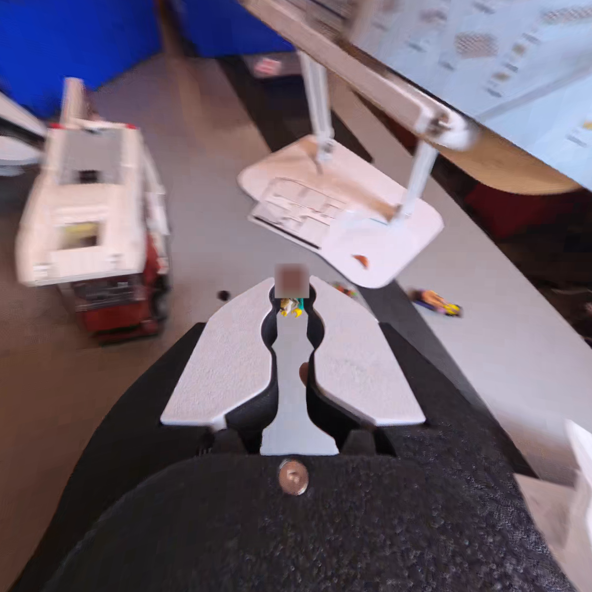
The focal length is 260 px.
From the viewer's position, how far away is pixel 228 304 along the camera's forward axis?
0.345 feet

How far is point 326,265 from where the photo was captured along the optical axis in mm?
285

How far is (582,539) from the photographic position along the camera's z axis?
16.4 centimetres

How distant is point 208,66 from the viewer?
17.72 inches

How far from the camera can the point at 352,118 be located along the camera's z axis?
42.2cm

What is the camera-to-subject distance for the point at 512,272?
30.6 cm

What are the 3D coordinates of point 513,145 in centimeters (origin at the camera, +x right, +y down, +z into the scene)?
(11.0, -7.6, 13.3)

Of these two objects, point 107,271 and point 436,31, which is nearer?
point 436,31

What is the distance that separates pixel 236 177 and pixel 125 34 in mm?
318

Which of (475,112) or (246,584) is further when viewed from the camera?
(475,112)

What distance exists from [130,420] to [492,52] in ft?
0.654

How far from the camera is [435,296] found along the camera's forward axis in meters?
0.259

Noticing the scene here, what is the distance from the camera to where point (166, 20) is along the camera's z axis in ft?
1.699

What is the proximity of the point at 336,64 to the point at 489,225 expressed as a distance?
1.581m

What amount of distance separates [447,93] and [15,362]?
0.356 meters

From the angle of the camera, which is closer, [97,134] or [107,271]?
[107,271]

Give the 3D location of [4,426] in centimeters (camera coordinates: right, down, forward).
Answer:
(-21.9, 9.8, 18.9)

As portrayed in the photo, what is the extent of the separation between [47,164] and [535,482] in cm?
46.1

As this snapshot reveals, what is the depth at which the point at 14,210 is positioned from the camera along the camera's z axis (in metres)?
0.276

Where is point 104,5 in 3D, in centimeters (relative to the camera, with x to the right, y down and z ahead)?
(-26.5, -40.0, 35.3)

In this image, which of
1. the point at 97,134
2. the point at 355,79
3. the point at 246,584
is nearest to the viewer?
the point at 246,584

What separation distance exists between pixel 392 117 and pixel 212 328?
6.36 inches

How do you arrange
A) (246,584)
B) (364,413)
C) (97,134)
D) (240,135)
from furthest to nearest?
(240,135)
(97,134)
(364,413)
(246,584)
